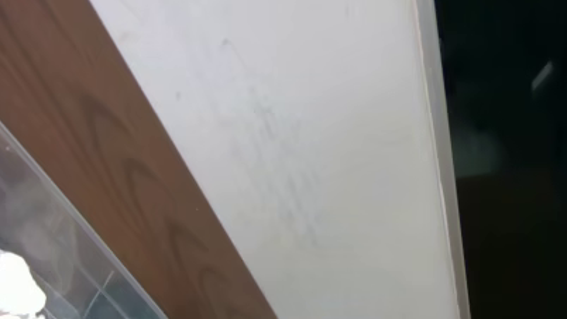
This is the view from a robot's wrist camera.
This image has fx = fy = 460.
> Along the optical axis, what's the offset from the spot at pixel (246, 6) to the spot at pixel (199, 292)? Answer in a sentence.
The front-to-back separation from the spot at pixel (246, 6) back to the spot at pixel (199, 292) is 126 millimetres.
> Camera distance of the spot at pixel (253, 6)? Answer in a sentence.
The camera sees the spot at pixel (253, 6) at a depth of 545 millimetres.
> Depth-wise, which is further back, the spot at pixel (281, 196) or the spot at pixel (164, 0)? Answer in a sentence.
Between the spot at pixel (281, 196) and the spot at pixel (164, 0), the greater distance from the camera belongs to the spot at pixel (281, 196).
> What's the 3D distance the spot at pixel (281, 196) to the spot at pixel (199, 292)? Answer in a sentence.
In the real scene, the spot at pixel (281, 196) and the spot at pixel (199, 292) are separated by 188 millimetres, point to point.
> The spot at pixel (74, 68) from the spot at pixel (164, 0), distance? Answer in a sentence.
In the real scene, the spot at pixel (74, 68) and the spot at pixel (164, 0) are separated by 127 millimetres, point to point.
> How far is the spot at pixel (74, 68) from where the picture was taken? Answer in a sentence.
The image puts the spot at pixel (74, 68) at a depth of 522 millimetres.
> What distance separates the spot at pixel (483, 184) from the camera? Answer in a sentence.
Along the camera's viewing axis, the spot at pixel (483, 184) is 672 millimetres out.
